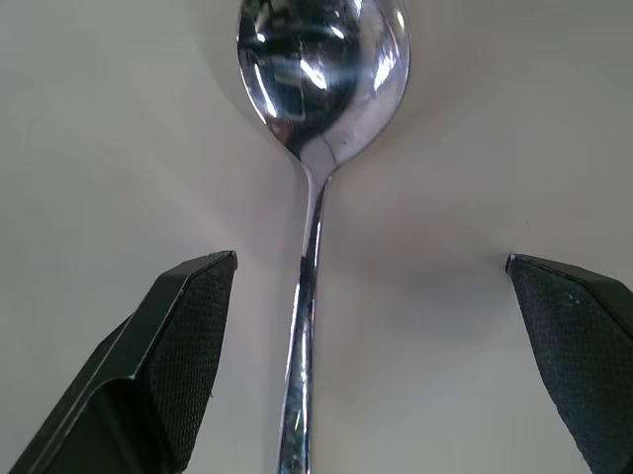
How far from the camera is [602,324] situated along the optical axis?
68 mm

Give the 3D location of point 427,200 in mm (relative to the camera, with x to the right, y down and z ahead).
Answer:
(32, -10, 106)

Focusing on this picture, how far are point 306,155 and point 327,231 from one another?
2.2 cm

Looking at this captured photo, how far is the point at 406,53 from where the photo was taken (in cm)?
9.7

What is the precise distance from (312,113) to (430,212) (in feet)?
0.136

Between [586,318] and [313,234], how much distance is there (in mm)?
66

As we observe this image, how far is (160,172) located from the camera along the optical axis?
12.0 centimetres

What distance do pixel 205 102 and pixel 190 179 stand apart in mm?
23

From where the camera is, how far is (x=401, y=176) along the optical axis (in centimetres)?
10.6

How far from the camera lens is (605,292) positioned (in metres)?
0.071

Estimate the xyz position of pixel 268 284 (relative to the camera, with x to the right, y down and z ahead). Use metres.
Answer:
(-0.012, 0.014, 0.114)

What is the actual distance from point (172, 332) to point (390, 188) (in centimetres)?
6.8

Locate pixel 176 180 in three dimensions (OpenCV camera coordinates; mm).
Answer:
(-41, -18, 119)

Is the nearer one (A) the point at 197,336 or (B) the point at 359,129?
(A) the point at 197,336

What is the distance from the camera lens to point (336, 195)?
0.360 ft

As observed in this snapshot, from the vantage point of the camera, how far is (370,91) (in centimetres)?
9.5

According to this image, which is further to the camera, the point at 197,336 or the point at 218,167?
the point at 218,167

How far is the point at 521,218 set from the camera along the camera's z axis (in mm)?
103

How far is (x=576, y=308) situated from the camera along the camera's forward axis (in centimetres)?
7.5

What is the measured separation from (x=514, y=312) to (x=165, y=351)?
0.291 feet

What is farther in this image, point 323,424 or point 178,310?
point 323,424
